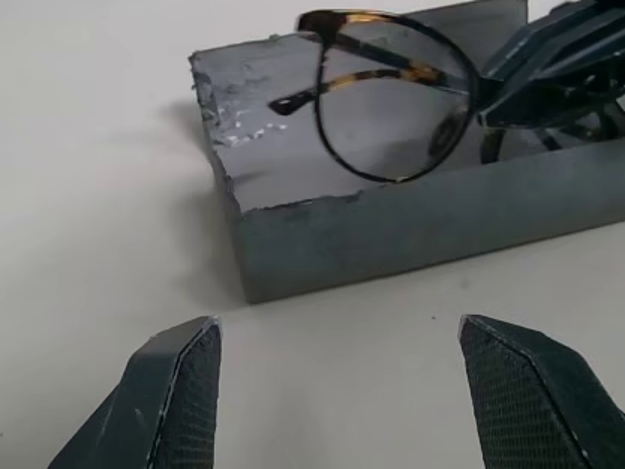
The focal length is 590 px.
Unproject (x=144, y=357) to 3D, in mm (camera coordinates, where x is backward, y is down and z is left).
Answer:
(-77, 16, 22)

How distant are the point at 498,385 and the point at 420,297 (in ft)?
0.390

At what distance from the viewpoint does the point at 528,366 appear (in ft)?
0.254

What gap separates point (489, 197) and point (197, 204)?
0.111 metres

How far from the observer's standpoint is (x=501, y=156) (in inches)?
8.85

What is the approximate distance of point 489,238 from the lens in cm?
20.8

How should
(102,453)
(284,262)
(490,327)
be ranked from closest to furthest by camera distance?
(102,453)
(490,327)
(284,262)

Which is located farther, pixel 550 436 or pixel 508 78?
pixel 508 78

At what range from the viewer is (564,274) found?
21.4cm

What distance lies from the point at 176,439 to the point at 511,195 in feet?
0.528

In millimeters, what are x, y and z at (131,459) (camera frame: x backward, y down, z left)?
(-62, 24, 19)

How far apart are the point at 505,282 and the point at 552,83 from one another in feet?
0.221

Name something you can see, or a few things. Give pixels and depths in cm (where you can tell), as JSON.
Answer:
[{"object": "case", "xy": [438, 216], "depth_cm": 19.8}, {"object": "glasses", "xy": [385, 95]}]

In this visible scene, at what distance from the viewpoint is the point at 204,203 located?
239 millimetres

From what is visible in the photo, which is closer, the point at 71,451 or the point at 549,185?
the point at 71,451

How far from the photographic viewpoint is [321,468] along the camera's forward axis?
15.7cm

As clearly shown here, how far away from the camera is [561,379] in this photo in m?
0.073

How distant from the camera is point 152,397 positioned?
6.9 centimetres
